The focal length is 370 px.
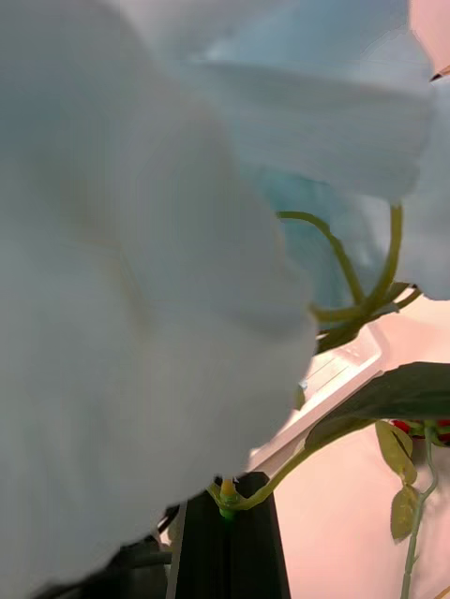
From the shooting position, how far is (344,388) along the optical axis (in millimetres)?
568

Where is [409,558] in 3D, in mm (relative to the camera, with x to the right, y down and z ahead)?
(184, 251, 355)

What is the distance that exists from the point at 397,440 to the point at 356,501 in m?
0.09

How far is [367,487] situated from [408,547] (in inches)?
3.26

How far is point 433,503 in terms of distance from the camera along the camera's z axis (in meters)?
0.39

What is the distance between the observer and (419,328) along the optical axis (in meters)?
0.63

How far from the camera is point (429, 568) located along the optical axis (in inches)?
13.36

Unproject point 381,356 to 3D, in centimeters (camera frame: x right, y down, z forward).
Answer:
(25.3, 8.7, 57.7)

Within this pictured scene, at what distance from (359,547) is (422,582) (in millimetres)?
67

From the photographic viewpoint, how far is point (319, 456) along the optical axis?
0.53 m

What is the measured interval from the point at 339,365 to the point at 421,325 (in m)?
0.16

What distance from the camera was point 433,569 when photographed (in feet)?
1.11

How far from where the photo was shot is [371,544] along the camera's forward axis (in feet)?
1.27

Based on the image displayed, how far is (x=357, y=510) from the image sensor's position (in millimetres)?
425

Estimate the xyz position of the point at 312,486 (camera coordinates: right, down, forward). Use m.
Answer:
(0.123, 0.248, 0.489)

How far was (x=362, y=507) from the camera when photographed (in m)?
0.42
